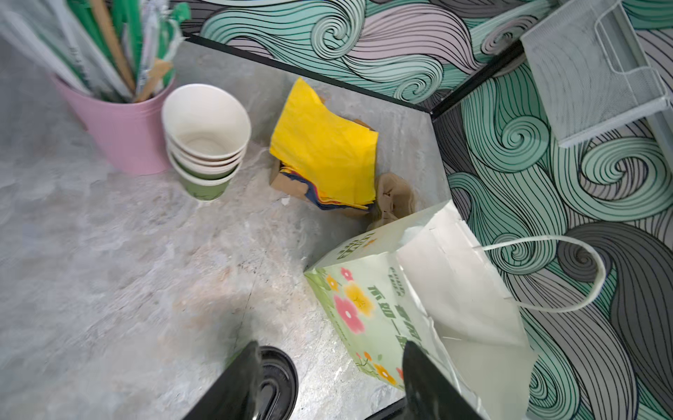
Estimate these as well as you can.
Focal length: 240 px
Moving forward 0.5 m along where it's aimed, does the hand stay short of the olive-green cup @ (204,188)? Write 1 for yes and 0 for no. 0
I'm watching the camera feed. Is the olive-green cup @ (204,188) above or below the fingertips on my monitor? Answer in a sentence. The olive-green cup @ (204,188) appears above the fingertips in the photo.
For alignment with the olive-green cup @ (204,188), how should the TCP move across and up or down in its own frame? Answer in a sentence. It's 0.180 m to the left and 0.032 m down.
